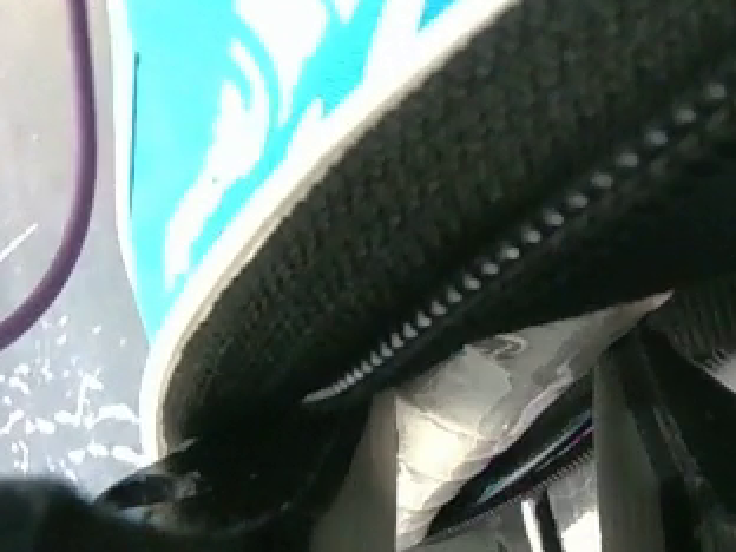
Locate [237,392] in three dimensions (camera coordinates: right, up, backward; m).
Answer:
(-0.012, -0.011, -0.100)

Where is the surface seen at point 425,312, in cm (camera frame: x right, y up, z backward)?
(0.5, -0.3, -8.9)

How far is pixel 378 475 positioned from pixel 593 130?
0.031 meters

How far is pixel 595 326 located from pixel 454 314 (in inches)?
1.34

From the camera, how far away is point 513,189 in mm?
77

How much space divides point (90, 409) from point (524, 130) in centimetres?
36.9

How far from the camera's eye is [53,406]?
453mm

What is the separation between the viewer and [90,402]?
0.418 meters

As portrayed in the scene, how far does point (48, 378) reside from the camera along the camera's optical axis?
0.453 metres

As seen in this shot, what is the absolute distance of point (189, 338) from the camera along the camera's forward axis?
96 millimetres

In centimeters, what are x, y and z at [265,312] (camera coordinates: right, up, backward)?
(-0.8, -0.3, -9.1)

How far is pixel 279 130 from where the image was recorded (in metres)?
0.095

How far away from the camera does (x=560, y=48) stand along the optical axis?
68 mm

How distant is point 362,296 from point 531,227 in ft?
0.056

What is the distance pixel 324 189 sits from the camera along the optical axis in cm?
8.1

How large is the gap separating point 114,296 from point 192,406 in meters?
0.298

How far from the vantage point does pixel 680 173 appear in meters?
0.071

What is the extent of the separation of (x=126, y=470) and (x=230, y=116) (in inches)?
12.62
